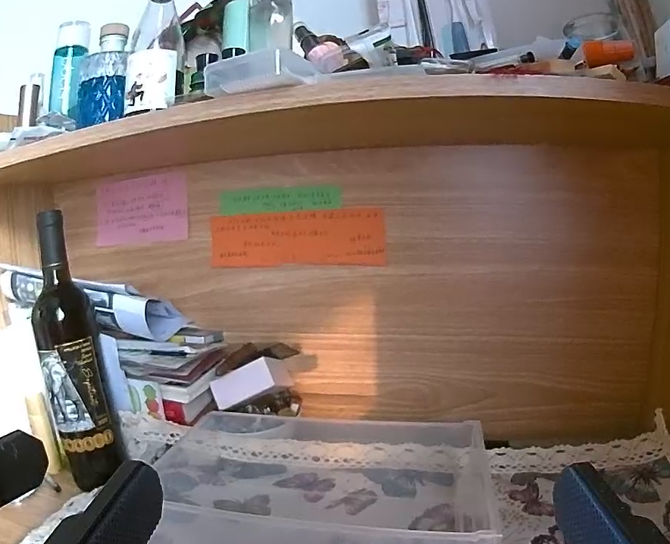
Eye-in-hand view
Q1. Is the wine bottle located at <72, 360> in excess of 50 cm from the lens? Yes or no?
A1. no

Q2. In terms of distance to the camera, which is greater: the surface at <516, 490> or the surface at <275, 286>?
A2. the surface at <275, 286>

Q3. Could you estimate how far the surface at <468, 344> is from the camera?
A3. 49.2 cm

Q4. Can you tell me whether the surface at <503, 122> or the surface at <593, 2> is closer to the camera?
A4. the surface at <503, 122>

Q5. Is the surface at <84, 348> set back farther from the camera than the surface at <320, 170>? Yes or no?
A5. no

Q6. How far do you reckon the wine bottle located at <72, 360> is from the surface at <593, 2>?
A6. 67.8 cm

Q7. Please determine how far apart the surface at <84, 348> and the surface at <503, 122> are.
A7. 42.2 cm

